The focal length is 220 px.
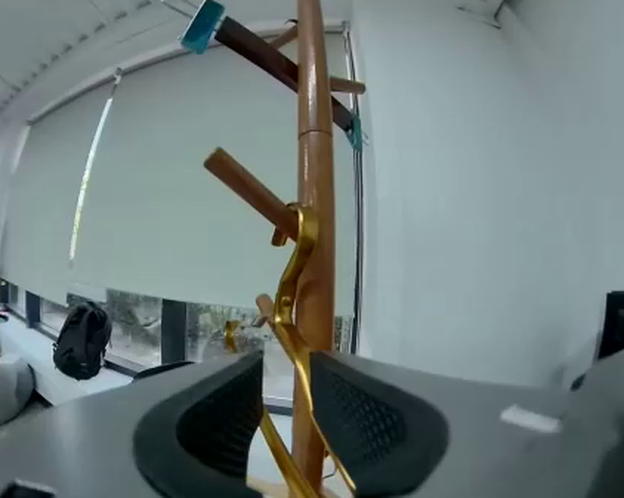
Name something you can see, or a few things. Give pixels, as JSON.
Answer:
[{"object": "gold metal hanger", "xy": [294, 352]}]

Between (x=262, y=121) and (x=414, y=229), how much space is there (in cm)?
86.4

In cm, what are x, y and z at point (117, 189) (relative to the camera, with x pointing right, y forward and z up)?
(-113.3, 99.5, 34.8)

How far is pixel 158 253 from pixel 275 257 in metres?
0.602

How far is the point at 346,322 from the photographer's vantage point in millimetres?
983

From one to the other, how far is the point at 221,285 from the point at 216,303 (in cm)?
8.5

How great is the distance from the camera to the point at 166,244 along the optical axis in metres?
0.953

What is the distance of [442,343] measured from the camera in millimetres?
682

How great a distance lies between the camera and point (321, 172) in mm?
178

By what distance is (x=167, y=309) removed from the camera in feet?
3.264

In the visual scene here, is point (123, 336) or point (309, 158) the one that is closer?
point (309, 158)

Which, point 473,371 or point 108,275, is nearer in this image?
point 473,371

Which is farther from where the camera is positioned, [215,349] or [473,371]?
[215,349]

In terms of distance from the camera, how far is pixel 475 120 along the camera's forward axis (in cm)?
75.5

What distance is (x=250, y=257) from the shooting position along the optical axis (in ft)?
3.080

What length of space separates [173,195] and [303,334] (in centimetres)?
111.2

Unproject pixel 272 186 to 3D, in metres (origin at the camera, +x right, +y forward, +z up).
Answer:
(-0.173, 0.966, 0.280)

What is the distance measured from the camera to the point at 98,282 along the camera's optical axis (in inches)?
37.45
